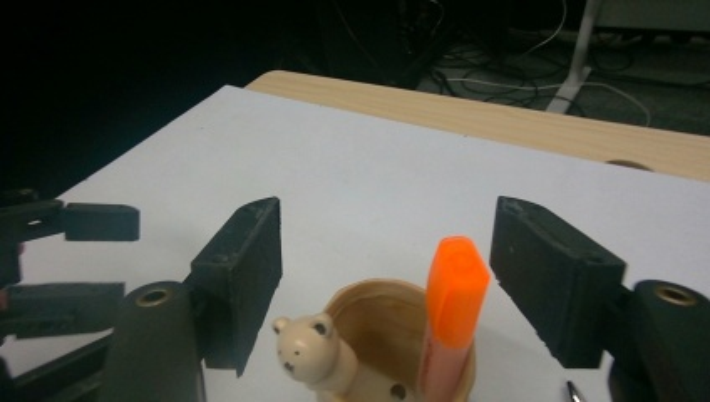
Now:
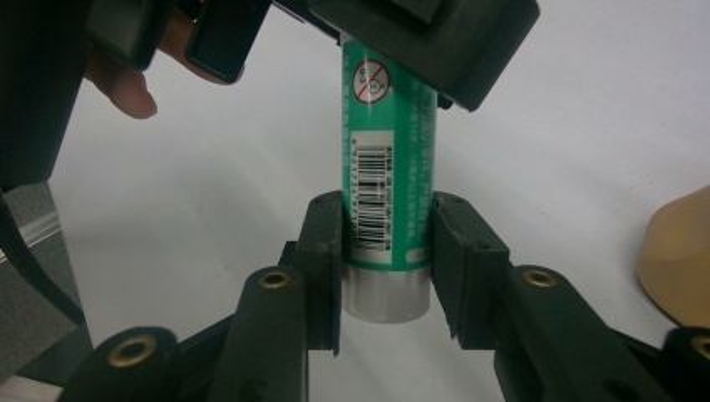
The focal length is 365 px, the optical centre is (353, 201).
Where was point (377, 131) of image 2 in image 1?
out of view
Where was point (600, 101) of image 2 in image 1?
[331, 243]
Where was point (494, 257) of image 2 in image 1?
on the gripper
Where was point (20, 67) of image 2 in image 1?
out of view
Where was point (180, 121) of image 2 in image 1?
out of view
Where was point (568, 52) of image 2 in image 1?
[317, 200]
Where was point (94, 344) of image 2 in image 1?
out of view
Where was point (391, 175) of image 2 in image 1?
out of view
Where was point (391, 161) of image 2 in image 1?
out of view
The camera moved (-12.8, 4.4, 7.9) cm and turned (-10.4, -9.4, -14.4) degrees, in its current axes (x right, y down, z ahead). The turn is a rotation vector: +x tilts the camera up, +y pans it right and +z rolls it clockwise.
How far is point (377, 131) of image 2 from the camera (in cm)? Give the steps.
In image 1: out of view, so can't triangulate
Depth by eye: about 8.0 cm
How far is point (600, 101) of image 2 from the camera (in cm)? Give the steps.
In image 1: (331, 243)
Lens distortion: small
Corrected for the turn = (331, 243) rotated by (10.4, 9.4, 14.4) degrees = (389, 178)
Parallax in x = 389 - 600 = -211 px
Pixels from centre = 389 - 353 = 36 px
Depth = (focal length * move right - pixels from centre * move ahead) / parallax = (365 * (-12.8) - 36 * 7.9) / (-211) = (-4672 - 284.4) / (-211) = -4956.4 / (-211) = 23.5 cm
